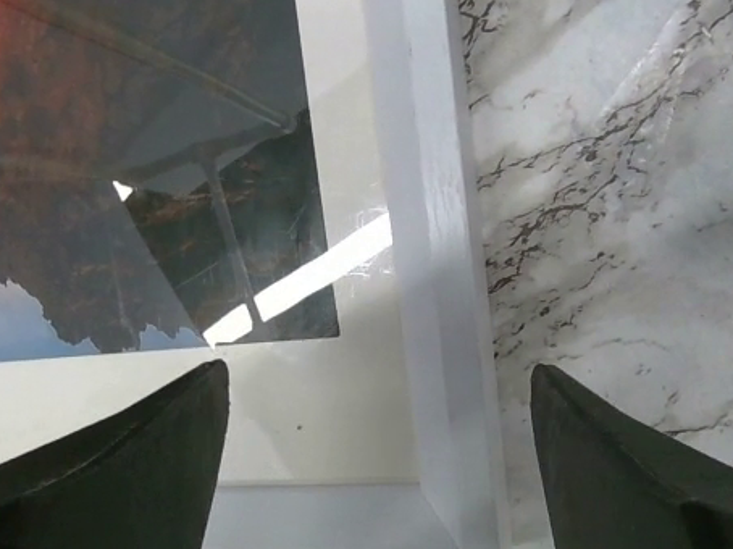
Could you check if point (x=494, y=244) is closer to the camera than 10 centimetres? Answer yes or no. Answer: No.
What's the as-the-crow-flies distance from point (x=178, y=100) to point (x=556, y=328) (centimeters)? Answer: 13
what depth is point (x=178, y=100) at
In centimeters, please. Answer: 20
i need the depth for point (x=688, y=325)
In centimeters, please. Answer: 17
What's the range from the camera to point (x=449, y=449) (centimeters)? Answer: 18
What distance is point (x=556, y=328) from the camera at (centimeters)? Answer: 18
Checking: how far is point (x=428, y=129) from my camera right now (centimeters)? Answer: 16
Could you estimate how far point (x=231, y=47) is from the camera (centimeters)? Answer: 19
